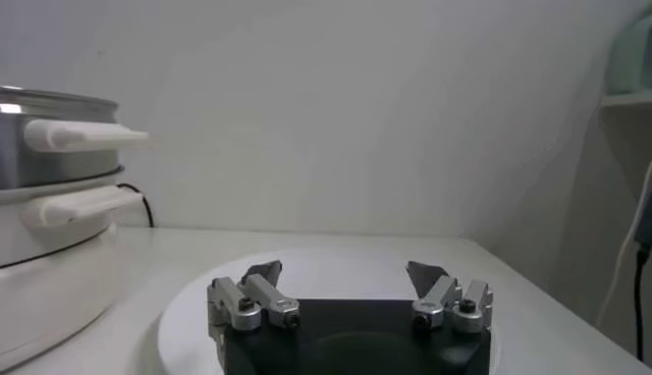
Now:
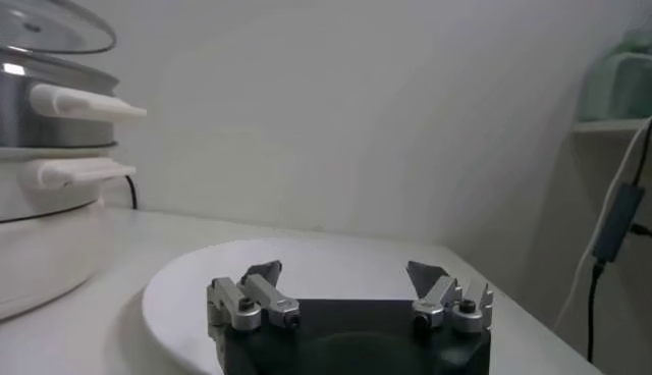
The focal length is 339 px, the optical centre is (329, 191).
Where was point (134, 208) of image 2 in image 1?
[151, 226]
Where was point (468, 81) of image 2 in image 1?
[481, 65]
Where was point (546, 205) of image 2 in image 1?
[577, 188]
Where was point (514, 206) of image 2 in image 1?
[542, 192]
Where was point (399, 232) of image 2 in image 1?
[421, 230]
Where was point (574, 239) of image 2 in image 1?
[610, 223]
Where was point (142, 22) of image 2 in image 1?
[142, 40]
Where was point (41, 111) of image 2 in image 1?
[37, 148]
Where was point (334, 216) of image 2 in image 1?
[352, 218]
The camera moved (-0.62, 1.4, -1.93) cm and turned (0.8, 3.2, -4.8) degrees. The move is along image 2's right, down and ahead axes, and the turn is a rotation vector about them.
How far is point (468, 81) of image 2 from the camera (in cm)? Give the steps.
Same point in image 1: (481, 65)
Lens distortion: small
Corrected for the turn = (481, 65) rotated by (-0.8, -3.2, 4.8) degrees = (468, 85)
Disparity in y = 85 - 81 = 4 px, too small to triangulate
Depth by eye: about 64.9 cm
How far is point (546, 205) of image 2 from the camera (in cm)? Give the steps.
Same point in image 1: (577, 188)
Lens distortion: small
Corrected for the turn = (577, 188) rotated by (-0.8, -3.2, 4.8) degrees = (548, 212)
Disparity in y = 212 - 205 = 7 px, too small to triangulate
Depth by eye: about 71.1 cm
